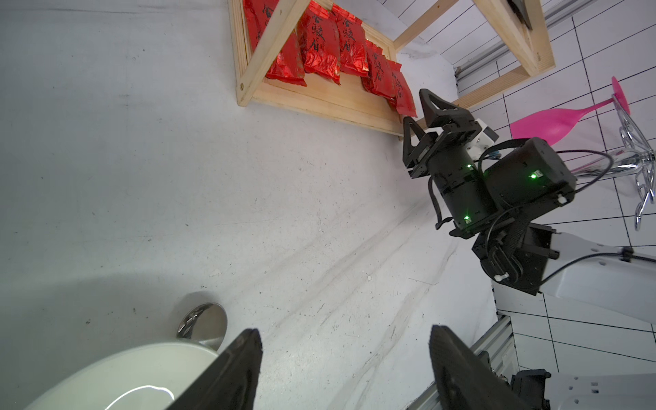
[request] Quick sanity check: is the red pouch at (349, 24) closer than 90 cm to the end effector tips? Return JSON.
[reply] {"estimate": true}
[request] How far are you from the red tea bag at (285, 70)? Measure from the fingertips. Use cm. Return JSON.
[reply] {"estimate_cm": 25.8}
